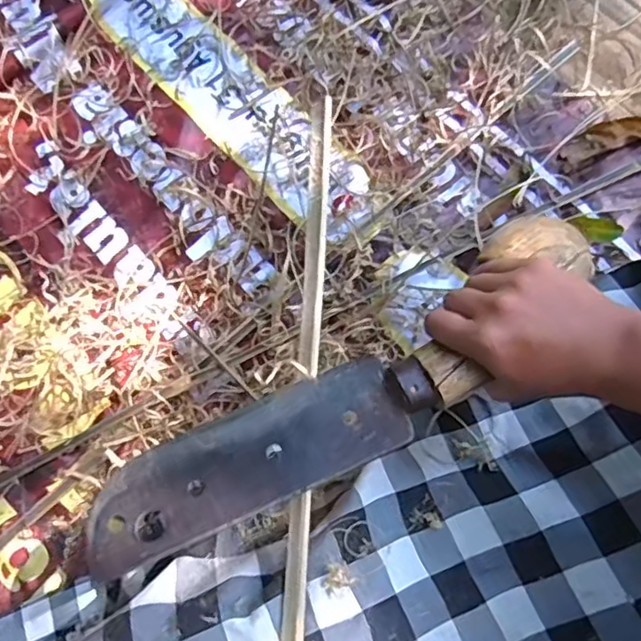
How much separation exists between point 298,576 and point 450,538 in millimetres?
117

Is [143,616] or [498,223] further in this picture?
[498,223]

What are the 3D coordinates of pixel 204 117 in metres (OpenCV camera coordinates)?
(-0.132, -0.232, 0.704)

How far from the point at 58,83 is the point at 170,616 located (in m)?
0.602

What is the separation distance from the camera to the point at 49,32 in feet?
2.297

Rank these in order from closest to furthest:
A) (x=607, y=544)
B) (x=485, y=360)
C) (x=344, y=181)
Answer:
(x=485, y=360) < (x=607, y=544) < (x=344, y=181)

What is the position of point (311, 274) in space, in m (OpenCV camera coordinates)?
(-0.007, -0.032, 0.435)

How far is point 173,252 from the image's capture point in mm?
662

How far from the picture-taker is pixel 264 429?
397mm

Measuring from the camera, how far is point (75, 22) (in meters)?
0.716

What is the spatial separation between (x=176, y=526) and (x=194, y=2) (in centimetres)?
63.3

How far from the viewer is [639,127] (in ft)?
2.136

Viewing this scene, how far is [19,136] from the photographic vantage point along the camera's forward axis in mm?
698

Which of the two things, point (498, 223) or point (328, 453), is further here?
point (498, 223)

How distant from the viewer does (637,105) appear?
677mm

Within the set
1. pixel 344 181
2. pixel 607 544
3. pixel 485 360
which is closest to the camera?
pixel 485 360

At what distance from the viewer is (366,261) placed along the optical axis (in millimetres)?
616

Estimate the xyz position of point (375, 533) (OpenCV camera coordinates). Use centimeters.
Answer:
(3.8, 14.5, 41.9)

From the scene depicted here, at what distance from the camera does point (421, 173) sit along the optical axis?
0.656 metres

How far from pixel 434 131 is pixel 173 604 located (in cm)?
53.2

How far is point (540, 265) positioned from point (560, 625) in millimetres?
244

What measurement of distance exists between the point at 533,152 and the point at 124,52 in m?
0.489

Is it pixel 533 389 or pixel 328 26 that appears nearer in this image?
pixel 533 389
